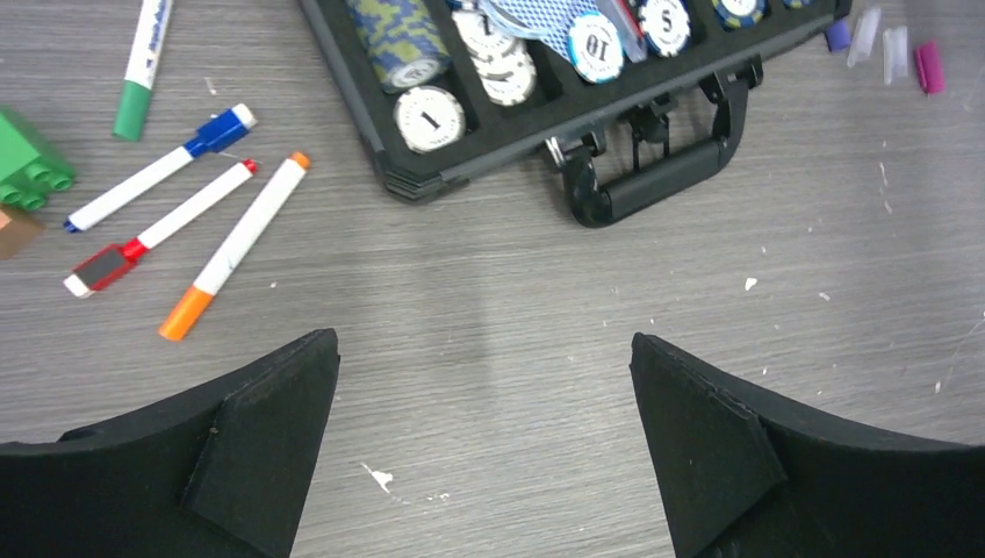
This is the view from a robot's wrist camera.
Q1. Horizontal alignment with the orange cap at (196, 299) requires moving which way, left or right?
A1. Left

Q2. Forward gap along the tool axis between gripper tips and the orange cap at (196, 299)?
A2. 8.2 centimeters

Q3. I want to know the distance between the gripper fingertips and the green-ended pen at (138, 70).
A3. 25.8 centimeters

